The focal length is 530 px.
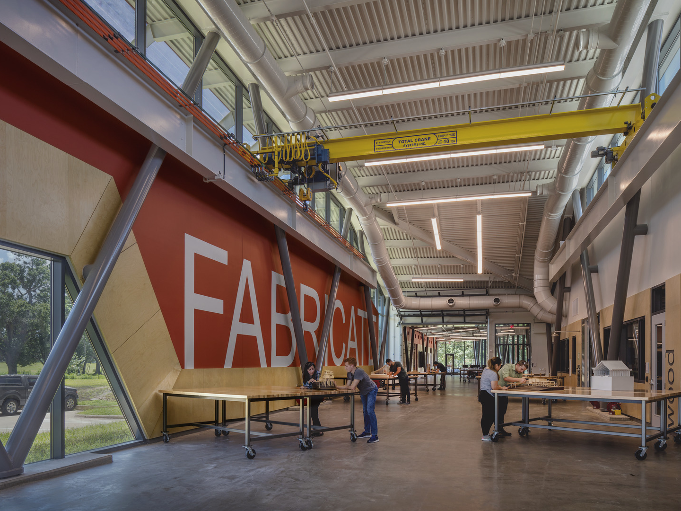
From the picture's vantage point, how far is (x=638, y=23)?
8352 mm

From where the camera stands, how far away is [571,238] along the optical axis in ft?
51.4

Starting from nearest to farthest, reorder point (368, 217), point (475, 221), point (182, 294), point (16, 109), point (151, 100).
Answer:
point (16, 109) < point (151, 100) < point (182, 294) < point (368, 217) < point (475, 221)

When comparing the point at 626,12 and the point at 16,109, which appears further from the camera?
the point at 626,12

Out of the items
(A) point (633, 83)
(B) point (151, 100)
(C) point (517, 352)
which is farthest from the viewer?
(C) point (517, 352)

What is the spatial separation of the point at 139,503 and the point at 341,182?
33.9ft

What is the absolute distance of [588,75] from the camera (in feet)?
32.9

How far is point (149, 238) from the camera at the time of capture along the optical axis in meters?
7.80

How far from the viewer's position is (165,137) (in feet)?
24.2

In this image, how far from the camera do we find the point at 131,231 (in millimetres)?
7361

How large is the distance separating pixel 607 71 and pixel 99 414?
9727mm

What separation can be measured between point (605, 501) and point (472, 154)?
24.9 feet

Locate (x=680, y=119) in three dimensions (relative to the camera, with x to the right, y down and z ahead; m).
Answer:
(4.41, -1.77, 6.96)

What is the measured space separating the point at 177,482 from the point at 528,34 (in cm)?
920

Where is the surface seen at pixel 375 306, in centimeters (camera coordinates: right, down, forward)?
(164, 236, 2488)

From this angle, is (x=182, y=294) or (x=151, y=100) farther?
(x=182, y=294)

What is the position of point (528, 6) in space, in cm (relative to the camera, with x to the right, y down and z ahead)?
(333, -442, 950)

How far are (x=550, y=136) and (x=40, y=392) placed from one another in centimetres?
879

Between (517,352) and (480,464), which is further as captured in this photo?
(517,352)

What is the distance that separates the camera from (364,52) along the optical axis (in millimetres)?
10314

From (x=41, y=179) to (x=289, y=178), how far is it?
7.14 meters

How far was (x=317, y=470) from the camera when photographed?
5.81 metres

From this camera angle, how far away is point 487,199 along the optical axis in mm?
16610
